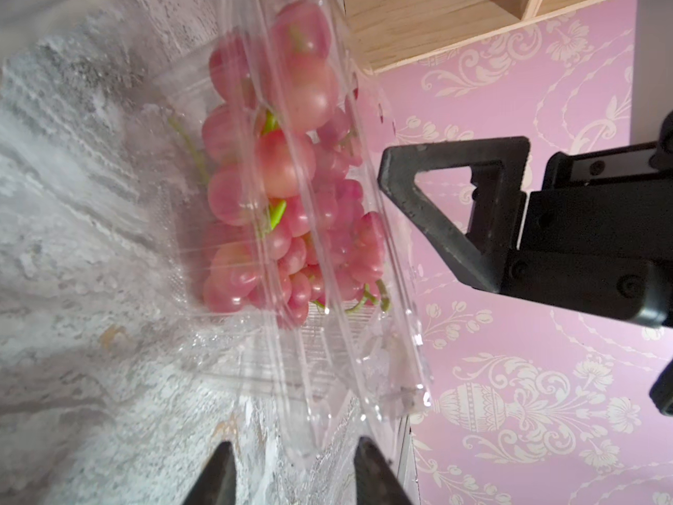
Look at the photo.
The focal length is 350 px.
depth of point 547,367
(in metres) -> 0.575 metres
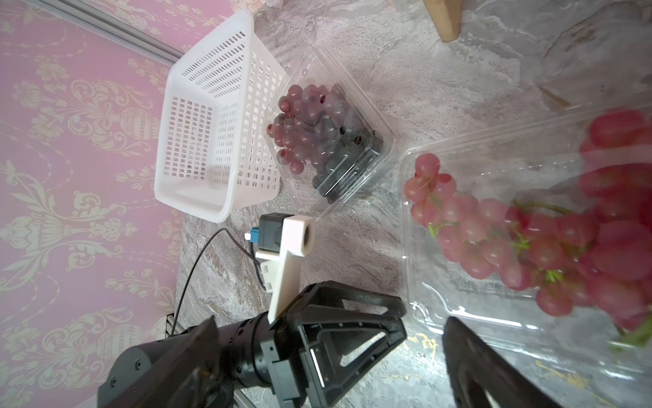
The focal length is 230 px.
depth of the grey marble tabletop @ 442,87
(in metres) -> 0.231 metres
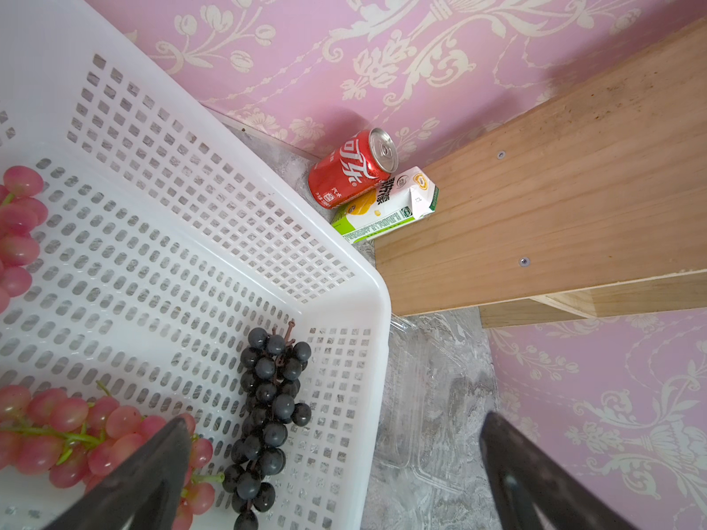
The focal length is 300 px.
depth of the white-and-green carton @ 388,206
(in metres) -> 0.371 metres
